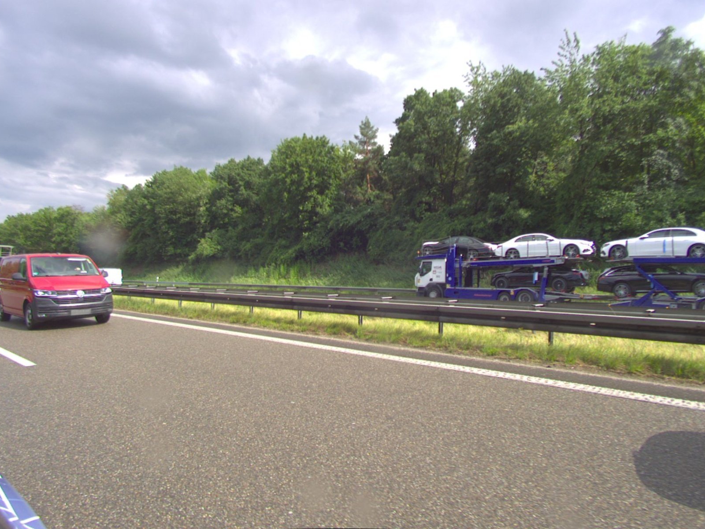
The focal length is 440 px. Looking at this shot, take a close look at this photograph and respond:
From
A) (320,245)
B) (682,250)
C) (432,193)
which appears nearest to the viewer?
(682,250)

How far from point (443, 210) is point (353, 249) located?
482 inches

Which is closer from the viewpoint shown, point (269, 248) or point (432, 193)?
point (432, 193)

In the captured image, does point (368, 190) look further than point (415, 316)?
Yes

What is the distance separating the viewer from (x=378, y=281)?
3883cm

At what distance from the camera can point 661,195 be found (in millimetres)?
29971

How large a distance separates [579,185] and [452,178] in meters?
15.2

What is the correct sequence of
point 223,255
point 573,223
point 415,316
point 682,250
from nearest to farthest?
point 415,316, point 682,250, point 573,223, point 223,255

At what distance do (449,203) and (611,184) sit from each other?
1519 cm

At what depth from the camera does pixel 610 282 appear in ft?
68.8

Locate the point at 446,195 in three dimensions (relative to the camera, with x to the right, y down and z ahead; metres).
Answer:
(9.51, -6.75, 44.75)

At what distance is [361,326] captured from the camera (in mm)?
9329

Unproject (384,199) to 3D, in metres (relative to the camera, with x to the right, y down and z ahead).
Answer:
(3.89, -7.90, 55.08)

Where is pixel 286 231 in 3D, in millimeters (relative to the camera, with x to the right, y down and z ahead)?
(-9488, -4643, 62949)

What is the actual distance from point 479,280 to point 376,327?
1693cm

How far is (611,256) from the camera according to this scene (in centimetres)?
2091

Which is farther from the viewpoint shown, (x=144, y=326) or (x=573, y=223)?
(x=573, y=223)

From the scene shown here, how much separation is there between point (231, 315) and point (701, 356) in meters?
10.1

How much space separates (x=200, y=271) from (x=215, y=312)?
51.4m

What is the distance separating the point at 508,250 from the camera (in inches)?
952

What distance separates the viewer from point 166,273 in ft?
217

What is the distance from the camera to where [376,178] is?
58.3 m

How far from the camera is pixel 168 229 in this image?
67934 mm
